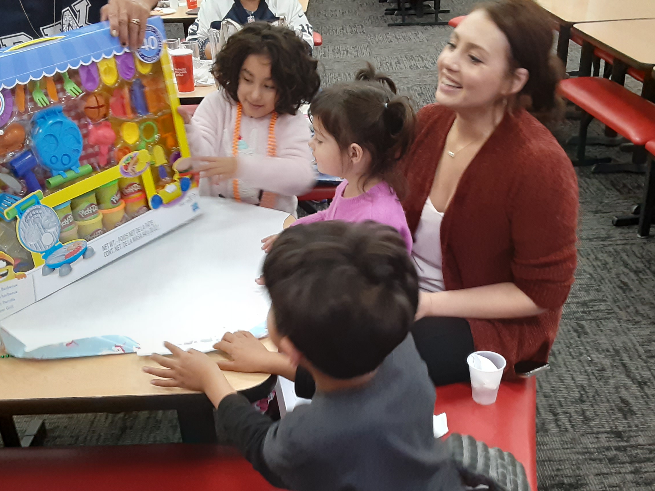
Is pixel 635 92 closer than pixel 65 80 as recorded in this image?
No

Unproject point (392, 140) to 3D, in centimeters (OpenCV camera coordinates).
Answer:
(15, -24, 153)

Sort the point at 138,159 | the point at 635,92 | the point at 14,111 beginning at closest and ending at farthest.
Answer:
the point at 14,111 → the point at 138,159 → the point at 635,92

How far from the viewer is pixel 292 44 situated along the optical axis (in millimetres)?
1768

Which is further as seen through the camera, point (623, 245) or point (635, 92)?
point (635, 92)

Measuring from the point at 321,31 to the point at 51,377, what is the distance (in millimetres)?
6078

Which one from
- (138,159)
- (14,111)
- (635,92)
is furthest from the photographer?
(635,92)

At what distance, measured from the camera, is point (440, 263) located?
1.58 meters

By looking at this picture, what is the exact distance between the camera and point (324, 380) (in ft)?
2.95

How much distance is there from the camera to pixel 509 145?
1.36m

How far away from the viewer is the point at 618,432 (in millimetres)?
1911

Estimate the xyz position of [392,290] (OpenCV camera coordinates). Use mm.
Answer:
(85, 58, 872)

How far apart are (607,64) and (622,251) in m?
1.97

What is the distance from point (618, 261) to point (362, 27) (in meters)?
4.57

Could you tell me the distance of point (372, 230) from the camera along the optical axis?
93 centimetres

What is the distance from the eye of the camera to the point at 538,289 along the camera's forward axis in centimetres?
135

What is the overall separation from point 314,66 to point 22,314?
1.05 m

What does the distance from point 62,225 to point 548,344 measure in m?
0.99

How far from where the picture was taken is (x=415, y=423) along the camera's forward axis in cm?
92

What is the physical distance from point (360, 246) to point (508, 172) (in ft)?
1.87

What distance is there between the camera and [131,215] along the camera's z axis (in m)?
1.37

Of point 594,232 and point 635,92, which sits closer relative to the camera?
point 594,232

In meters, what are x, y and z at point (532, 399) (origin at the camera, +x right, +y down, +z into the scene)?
(0.42, 0.31, 1.37)
